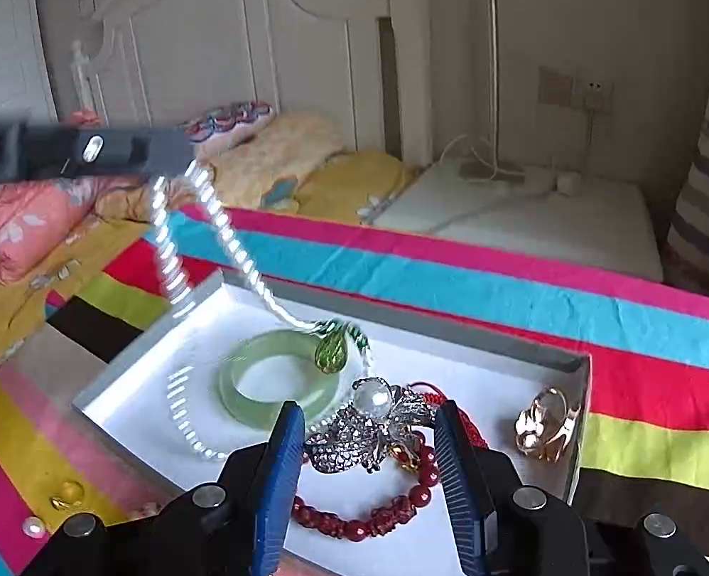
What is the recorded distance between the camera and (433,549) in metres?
0.18

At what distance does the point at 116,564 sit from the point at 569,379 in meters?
0.25

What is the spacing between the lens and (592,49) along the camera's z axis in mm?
757

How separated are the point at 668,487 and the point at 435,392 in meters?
0.16

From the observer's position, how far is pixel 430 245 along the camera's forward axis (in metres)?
0.42

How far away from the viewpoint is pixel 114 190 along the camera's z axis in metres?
1.06

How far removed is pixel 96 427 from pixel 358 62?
3.362ft

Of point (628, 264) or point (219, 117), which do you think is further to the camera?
point (219, 117)

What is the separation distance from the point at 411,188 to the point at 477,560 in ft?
2.91

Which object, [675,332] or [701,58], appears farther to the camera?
[701,58]

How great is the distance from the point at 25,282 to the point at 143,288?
2.353ft

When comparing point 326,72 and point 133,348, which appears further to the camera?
point 326,72

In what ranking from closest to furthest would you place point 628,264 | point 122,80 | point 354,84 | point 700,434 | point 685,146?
point 700,434, point 628,264, point 685,146, point 354,84, point 122,80

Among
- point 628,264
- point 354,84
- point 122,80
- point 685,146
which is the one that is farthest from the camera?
point 122,80

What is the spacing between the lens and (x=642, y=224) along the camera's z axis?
71.7cm

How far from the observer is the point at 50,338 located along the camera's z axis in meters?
0.36

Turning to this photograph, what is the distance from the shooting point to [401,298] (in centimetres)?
35.5

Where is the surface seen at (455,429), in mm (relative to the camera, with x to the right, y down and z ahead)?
(25, 35, 103)

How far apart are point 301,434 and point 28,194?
1145 mm

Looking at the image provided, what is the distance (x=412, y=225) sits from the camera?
2.491 feet

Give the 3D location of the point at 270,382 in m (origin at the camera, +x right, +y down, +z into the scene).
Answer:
(-0.057, 0.063, 0.286)

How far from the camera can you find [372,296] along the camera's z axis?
1.186 ft

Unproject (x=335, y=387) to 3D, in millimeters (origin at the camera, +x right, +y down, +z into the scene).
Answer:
(-12, 62, 266)
